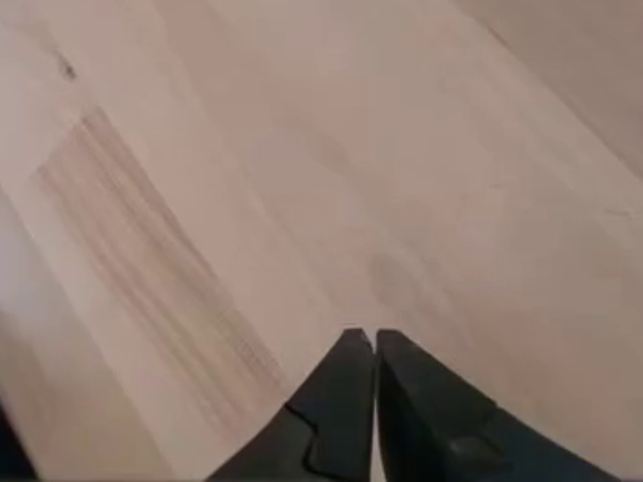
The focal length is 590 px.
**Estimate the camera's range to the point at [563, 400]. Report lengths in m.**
0.127

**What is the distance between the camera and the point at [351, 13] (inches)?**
6.1

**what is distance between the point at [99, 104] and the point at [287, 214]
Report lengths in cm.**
7.6

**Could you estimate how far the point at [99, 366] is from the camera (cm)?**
17.8

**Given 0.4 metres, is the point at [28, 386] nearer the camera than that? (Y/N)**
Y

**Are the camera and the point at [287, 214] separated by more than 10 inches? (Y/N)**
N

